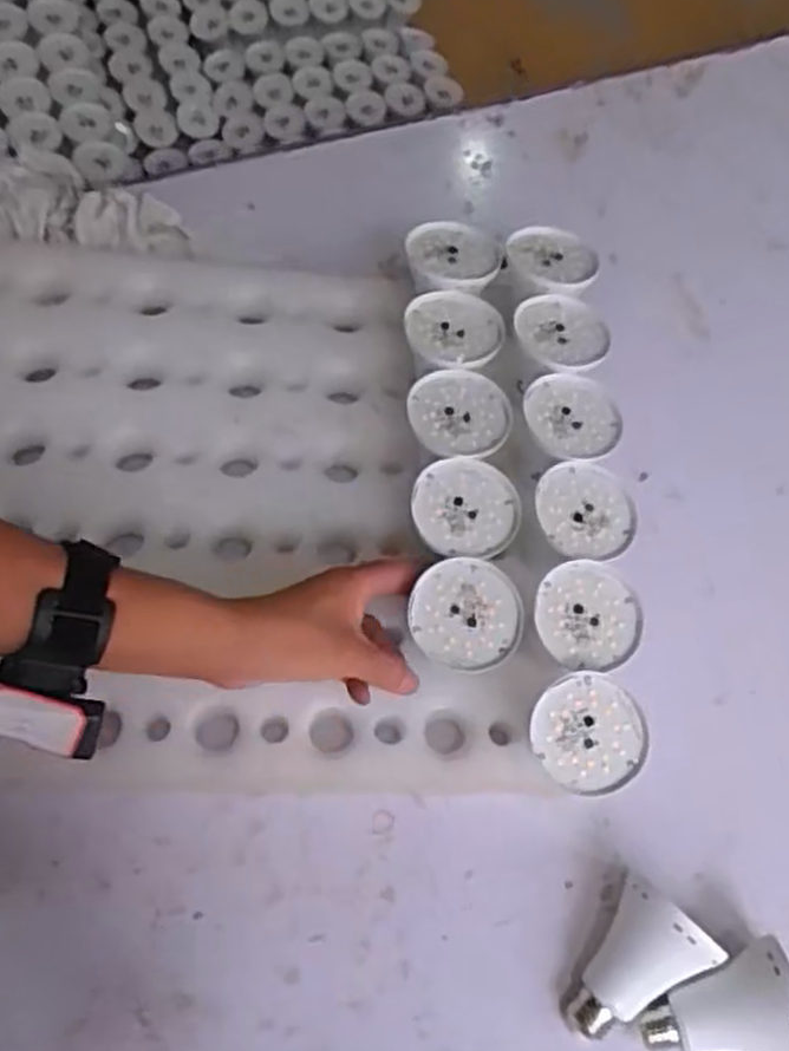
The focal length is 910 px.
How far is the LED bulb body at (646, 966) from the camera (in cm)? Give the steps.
Edge pixels: (682, 910), (574, 1031)
Real size ≈ 9.1 cm
Apparent size = √((682 - 574)² + (1031 - 910)²) = 162 px
Distance = focal length × real size / apparent size = 910 × 9.1 / 162 = 51.1 cm
